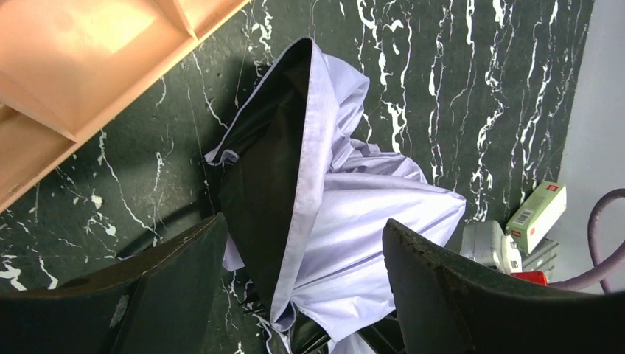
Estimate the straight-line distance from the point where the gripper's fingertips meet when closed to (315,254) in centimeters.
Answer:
3.6

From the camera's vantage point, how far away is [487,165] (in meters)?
0.43

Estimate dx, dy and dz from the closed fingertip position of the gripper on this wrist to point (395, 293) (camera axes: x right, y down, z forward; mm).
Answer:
(37, 27, -26)

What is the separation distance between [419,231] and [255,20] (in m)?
0.18

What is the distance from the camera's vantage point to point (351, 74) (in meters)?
0.23

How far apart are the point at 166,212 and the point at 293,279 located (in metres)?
0.12

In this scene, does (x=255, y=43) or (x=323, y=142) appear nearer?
(x=323, y=142)

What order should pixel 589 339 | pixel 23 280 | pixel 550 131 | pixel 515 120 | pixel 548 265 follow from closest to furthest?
1. pixel 589 339
2. pixel 23 280
3. pixel 515 120
4. pixel 550 131
5. pixel 548 265

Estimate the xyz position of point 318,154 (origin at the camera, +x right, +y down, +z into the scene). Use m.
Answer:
(0.006, -0.013, 0.161)

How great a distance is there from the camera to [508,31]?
374mm

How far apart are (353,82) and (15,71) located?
193 mm

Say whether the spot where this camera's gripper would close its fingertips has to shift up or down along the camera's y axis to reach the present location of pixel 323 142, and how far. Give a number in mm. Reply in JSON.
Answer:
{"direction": "up", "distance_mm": 37}

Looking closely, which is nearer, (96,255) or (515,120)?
(96,255)

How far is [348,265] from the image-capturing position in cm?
18.2

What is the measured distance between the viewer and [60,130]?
0.484 ft

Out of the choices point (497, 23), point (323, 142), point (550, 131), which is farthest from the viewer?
point (550, 131)

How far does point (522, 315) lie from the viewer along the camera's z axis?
0.168 feet

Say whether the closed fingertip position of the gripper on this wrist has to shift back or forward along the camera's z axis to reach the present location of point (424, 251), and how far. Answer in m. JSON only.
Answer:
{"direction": "back", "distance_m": 0.053}

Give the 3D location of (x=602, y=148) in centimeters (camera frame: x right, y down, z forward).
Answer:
(48.5, -5.2, 51.6)

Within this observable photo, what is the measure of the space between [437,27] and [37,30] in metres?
0.32

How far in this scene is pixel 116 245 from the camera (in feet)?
0.71

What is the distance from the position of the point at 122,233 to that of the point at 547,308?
0.766 feet

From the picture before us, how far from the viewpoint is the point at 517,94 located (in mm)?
421

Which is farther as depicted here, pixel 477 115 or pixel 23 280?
pixel 477 115

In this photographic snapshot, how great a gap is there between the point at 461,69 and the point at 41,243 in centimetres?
40.2

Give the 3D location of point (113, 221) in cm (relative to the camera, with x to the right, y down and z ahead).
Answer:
(-12.8, 2.8, 21.0)

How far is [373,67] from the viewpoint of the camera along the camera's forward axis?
28.6 centimetres
